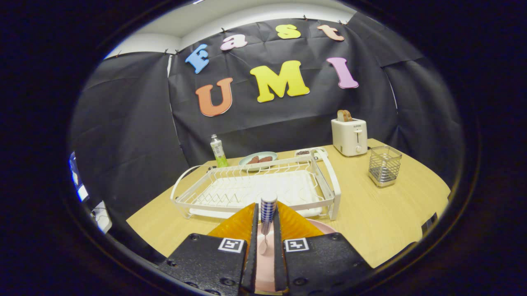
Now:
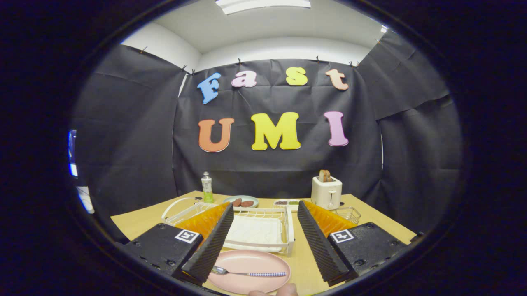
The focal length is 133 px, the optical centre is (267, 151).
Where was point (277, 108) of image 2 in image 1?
[276, 59]
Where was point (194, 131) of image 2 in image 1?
[193, 101]
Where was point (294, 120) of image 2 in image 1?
[296, 67]
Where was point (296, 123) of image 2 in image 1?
[299, 70]
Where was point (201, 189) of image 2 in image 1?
[213, 156]
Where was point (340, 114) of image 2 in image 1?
[343, 60]
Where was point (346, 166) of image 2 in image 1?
[362, 109]
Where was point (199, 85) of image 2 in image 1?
[187, 59]
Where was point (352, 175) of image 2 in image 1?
[370, 119]
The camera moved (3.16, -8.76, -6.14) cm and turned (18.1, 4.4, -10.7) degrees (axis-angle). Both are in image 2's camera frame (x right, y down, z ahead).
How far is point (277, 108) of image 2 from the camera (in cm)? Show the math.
Match in image 1: (276, 59)
Lens distortion: too large to triangulate
Depth by eye ≈ 95.9 cm
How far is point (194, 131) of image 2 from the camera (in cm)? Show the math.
Match in image 1: (193, 101)
Lens distortion: too large to triangulate
Depth by eye ≈ 97.5 cm
